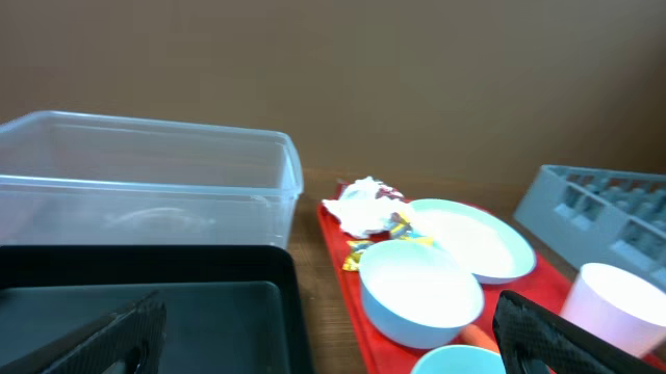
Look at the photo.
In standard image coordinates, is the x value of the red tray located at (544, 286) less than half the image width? no
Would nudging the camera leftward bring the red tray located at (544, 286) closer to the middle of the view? no
